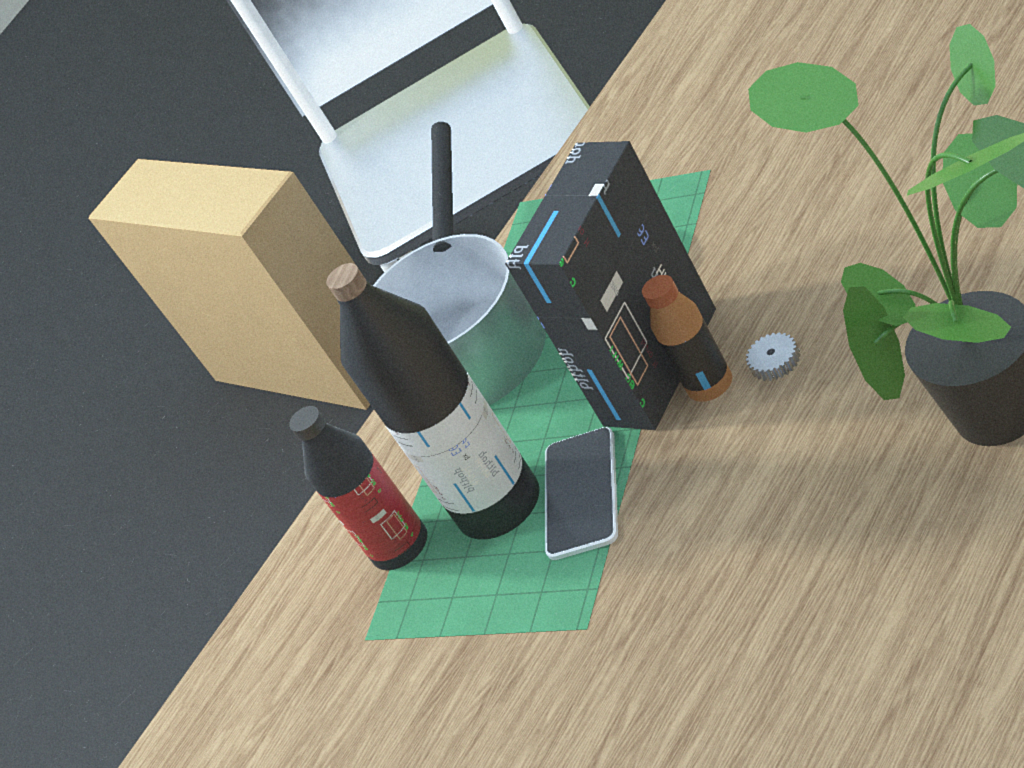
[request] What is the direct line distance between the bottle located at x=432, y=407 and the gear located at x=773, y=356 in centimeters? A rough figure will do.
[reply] approximately 33 centimetres
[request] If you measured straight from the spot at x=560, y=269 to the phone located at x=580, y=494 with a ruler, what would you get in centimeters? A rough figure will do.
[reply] approximately 23 centimetres
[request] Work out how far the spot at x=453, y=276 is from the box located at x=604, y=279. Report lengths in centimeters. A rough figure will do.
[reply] approximately 34 centimetres
